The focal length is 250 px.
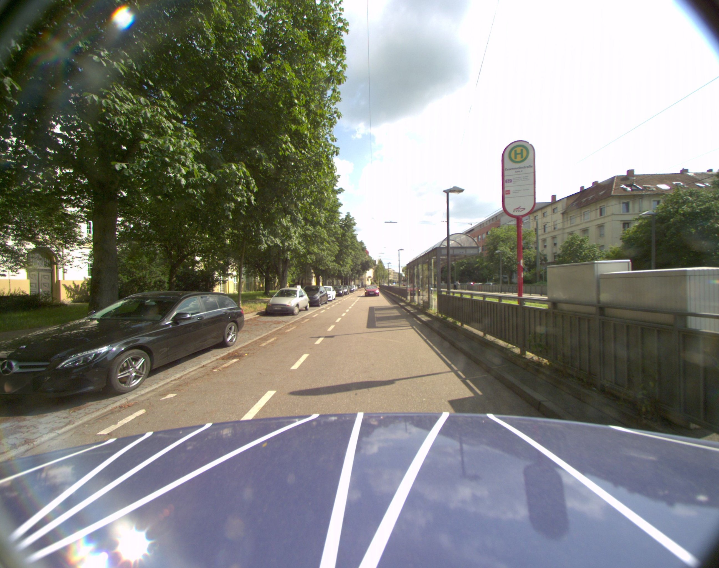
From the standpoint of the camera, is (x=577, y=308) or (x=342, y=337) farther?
(x=342, y=337)

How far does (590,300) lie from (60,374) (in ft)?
21.3

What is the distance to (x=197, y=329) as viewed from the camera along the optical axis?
17.5ft

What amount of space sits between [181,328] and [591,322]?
642 centimetres

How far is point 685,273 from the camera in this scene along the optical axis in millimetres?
22526

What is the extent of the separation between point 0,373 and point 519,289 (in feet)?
25.2

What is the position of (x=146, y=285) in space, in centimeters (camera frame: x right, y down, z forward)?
(-2069, -13, 2438)

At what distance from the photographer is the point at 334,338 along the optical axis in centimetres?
795

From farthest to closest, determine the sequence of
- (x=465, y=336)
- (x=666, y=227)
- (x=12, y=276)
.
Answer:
(x=666, y=227) > (x=12, y=276) > (x=465, y=336)

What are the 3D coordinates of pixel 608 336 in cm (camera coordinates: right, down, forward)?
(254, 51, 259)

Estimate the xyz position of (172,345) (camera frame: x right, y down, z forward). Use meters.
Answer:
(-3.46, 1.07, 4.63)

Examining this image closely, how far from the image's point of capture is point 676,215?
23.3m

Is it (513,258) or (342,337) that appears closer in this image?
(342,337)

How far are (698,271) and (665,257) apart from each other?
85.9 inches

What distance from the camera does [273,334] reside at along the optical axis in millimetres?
9080

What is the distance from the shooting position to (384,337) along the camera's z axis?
7.89m

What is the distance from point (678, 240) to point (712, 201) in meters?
3.66

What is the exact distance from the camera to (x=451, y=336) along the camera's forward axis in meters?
7.03

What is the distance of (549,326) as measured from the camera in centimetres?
343

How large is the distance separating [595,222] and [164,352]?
201 ft

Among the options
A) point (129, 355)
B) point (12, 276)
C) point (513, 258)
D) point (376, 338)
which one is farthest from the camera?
point (513, 258)

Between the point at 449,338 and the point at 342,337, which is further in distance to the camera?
the point at 342,337

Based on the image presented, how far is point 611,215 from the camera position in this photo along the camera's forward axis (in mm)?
41472
